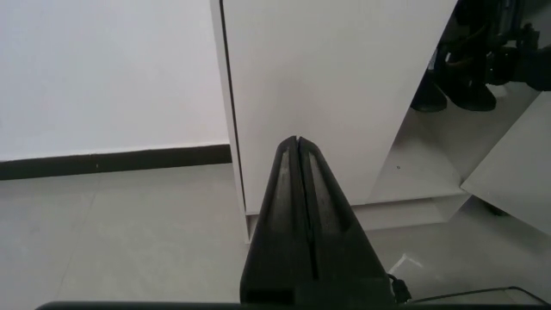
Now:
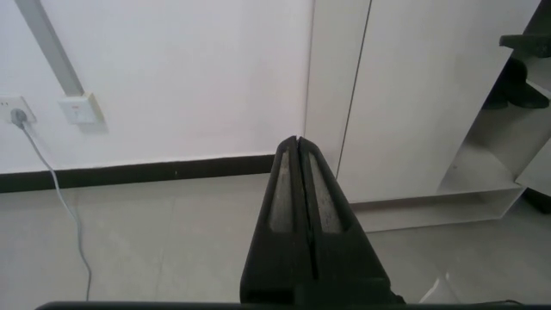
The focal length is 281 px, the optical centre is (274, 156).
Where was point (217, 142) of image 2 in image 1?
[134, 134]
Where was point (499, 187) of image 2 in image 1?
[443, 193]
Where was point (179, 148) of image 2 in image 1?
[92, 140]
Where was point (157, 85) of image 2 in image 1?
[45, 71]
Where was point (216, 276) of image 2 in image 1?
[123, 284]
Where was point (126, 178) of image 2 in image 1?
[39, 172]
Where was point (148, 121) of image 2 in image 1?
[47, 112]
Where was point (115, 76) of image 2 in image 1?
out of view
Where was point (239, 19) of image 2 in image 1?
out of view
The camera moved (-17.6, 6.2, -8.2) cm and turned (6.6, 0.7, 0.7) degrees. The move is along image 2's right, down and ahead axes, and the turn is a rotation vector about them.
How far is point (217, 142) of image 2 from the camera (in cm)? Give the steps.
Match in image 1: (134, 134)
Lens distortion: small
Corrected for the turn = (134, 134) rotated by (-6.6, -0.7, -0.7) degrees = (130, 168)
Parallax in x = 130 - 217 = -87 px
Pixels from centre = 130 - 274 = -144 px
Depth = (focal length * move right - pixels from centre * move ahead) / parallax = (281 * (-17.6) - (-144) * (-8.2)) / (-87) = (-4945.6 - 1180.8) / (-87) = -6126.4 / (-87) = 70.4 cm
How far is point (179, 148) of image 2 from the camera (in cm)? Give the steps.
Match in image 1: (92, 140)
Lens distortion: small
Corrected for the turn = (92, 140) rotated by (-6.6, -0.7, -0.7) degrees = (87, 175)
Parallax in x = 87 - 179 = -92 px
Pixels from centre = 87 - 274 = -187 px
Depth = (focal length * move right - pixels from centre * move ahead) / parallax = (281 * (-17.6) - (-187) * (-8.2)) / (-92) = (-4945.6 - 1533.4) / (-92) = -6479 / (-92) = 70.4 cm
